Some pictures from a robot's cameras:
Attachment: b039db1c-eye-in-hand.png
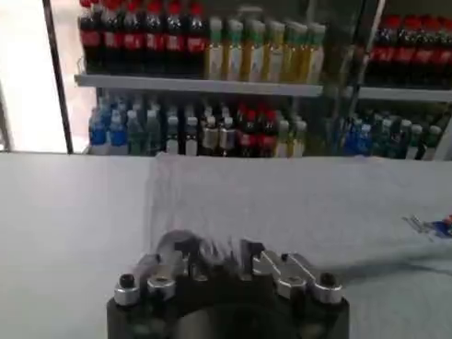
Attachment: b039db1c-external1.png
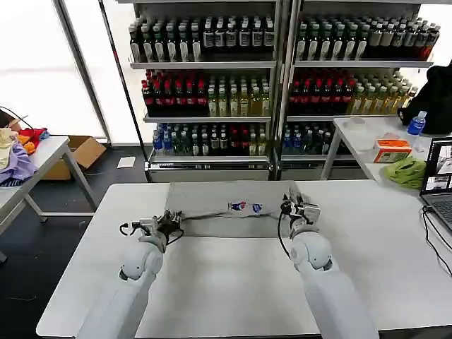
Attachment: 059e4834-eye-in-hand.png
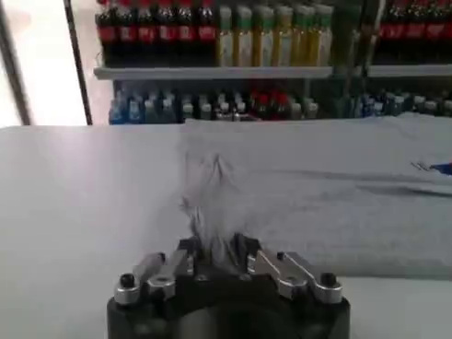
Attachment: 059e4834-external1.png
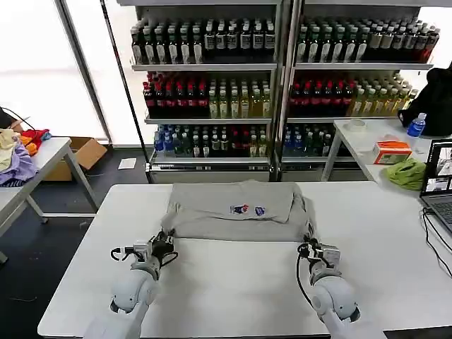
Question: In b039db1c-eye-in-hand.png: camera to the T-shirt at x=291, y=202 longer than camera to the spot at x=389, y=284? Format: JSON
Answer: {"answer": true}

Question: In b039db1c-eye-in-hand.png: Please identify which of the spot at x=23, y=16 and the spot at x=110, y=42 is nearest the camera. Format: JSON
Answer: {"answer": "spot at x=110, y=42"}

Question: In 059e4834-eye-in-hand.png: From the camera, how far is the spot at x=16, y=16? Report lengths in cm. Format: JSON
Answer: {"answer_cm": 153.1}

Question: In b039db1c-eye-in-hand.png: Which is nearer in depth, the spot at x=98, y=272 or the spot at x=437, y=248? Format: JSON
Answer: {"answer": "spot at x=98, y=272"}

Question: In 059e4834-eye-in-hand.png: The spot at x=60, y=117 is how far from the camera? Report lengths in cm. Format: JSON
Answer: {"answer_cm": 182.0}

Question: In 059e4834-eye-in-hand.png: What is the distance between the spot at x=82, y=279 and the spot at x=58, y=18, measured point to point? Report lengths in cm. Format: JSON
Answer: {"answer_cm": 181.2}

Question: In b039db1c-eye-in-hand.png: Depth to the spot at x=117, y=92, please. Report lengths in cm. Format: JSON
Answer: {"answer_cm": 128.3}

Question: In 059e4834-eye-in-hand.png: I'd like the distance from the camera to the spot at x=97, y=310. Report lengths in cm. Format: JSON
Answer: {"answer_cm": 16.6}

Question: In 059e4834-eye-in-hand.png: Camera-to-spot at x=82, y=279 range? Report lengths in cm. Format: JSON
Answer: {"answer_cm": 18.4}

